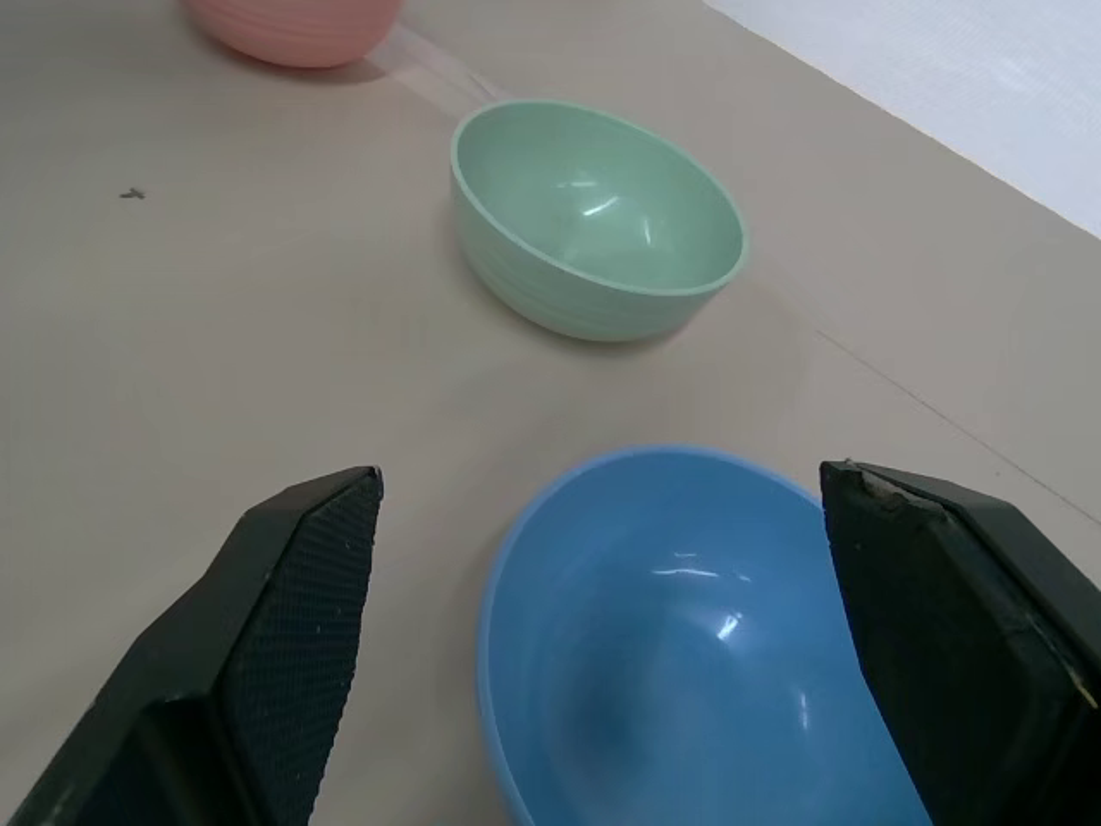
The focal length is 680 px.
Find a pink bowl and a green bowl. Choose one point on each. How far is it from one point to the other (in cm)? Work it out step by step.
Pink bowl: pixel (288, 33), depth ~ 32.3 cm
Green bowl: pixel (594, 228), depth ~ 32.2 cm
Offset in the image plane ~ 17.5 cm
Depth offset = 32.3 - 32.2 = 0.1 cm
Distance = sqrt(offset in the image plane**2 + depth offset**2) = sqrt(17.5**2 + 0.1**2) = 17.5 cm
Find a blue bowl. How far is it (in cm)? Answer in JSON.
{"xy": [671, 680], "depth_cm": 20.0}
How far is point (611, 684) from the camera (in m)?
0.19
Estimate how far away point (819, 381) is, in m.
0.32
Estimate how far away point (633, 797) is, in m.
0.18
